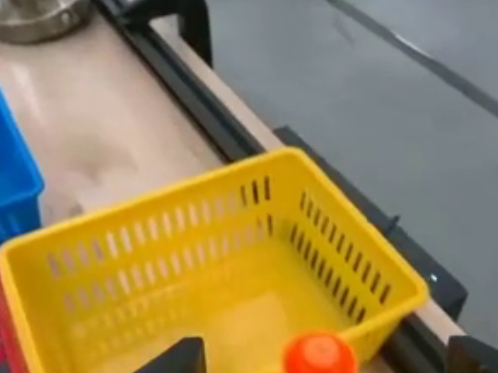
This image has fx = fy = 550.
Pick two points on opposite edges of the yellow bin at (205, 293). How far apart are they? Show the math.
True size ≈ 15.3 cm
Edge pixels: (29, 369), (390, 244)
Size in the image = √((390 - 29)² + (369 - 244)²) = 382 px
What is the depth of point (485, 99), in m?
1.959
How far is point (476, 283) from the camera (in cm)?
140.2
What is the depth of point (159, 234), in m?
0.273
